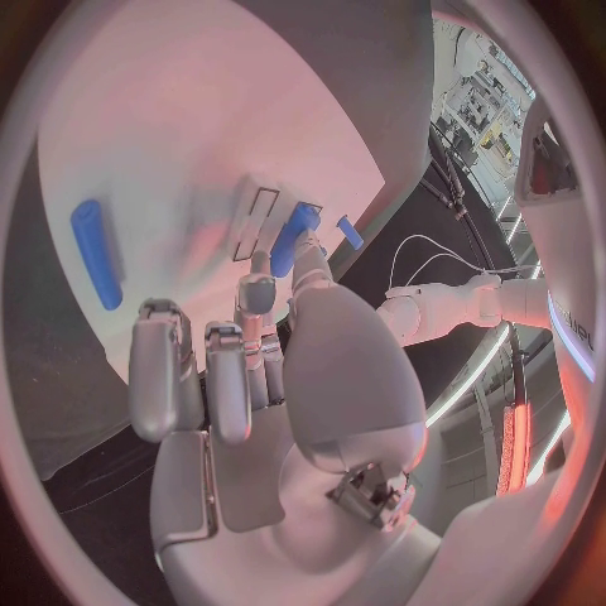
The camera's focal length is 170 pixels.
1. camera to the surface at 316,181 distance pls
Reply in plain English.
The distance from the camera to the surface at 316,181 is 14 centimetres.
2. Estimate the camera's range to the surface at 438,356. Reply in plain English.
The surface at 438,356 is at a depth of 79 centimetres.
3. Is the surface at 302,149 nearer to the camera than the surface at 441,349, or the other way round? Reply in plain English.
Of the surface at 302,149 and the surface at 441,349, the one nearer the lens is the surface at 302,149.
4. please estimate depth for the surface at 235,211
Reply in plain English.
The surface at 235,211 lies at roughly 11 centimetres from the camera.
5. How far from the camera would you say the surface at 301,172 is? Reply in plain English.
Measured from the camera, the surface at 301,172 is 12 centimetres away.
